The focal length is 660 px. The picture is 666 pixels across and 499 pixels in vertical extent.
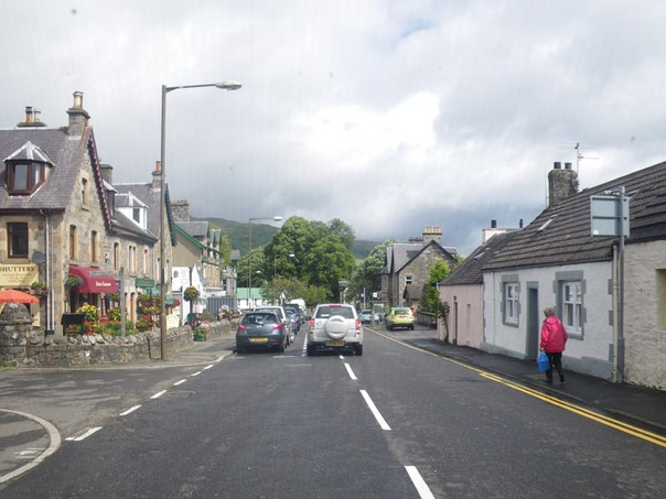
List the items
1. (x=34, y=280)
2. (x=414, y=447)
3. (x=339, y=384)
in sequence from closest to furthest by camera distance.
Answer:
(x=414, y=447)
(x=339, y=384)
(x=34, y=280)

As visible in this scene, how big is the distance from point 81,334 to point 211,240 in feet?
148

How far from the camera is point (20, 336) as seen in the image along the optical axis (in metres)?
19.5

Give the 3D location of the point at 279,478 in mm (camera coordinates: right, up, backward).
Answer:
(-539, -2313, -6706)

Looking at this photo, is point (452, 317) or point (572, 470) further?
point (452, 317)

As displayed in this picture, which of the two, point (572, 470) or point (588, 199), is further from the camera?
point (588, 199)

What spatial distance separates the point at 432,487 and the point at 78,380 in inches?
488

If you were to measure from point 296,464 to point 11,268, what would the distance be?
25.4 metres

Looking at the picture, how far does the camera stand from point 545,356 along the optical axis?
48.6 ft

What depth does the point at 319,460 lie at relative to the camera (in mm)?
7454

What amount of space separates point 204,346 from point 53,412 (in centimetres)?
1796

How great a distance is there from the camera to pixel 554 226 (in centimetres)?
2164

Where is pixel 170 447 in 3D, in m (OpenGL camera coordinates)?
(-2.02, -2.47, -8.27)

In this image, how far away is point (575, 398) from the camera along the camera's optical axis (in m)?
12.6

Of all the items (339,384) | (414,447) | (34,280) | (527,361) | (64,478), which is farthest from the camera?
(34,280)

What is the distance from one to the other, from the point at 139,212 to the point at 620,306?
35014 mm

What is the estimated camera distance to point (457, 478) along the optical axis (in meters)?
6.69

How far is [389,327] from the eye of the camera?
50572 millimetres

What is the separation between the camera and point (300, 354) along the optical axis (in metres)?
24.8

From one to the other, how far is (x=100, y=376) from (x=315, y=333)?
26.0 feet

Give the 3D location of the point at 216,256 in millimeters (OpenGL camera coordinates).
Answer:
(-12266, -701, -70187)

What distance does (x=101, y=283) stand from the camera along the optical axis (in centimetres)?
2991

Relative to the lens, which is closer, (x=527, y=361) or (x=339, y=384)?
(x=339, y=384)
